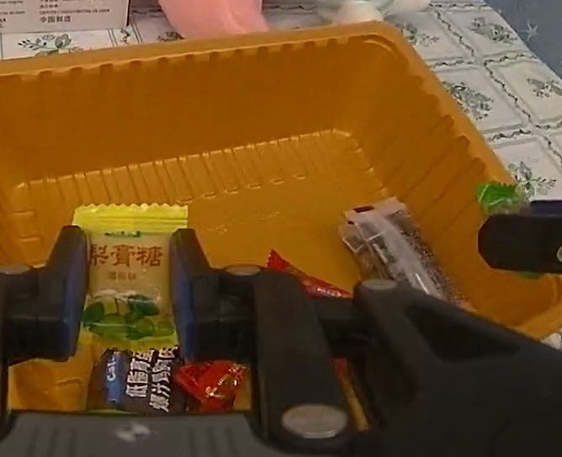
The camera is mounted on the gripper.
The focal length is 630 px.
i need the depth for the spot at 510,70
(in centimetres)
52.5 centimetres

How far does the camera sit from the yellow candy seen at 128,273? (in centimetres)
15.0 centimetres

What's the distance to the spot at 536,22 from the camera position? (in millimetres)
857 millimetres

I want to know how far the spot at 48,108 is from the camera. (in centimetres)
29.1 centimetres

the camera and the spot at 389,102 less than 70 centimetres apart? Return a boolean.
true

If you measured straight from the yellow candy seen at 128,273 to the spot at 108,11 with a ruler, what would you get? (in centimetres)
32.4 centimetres

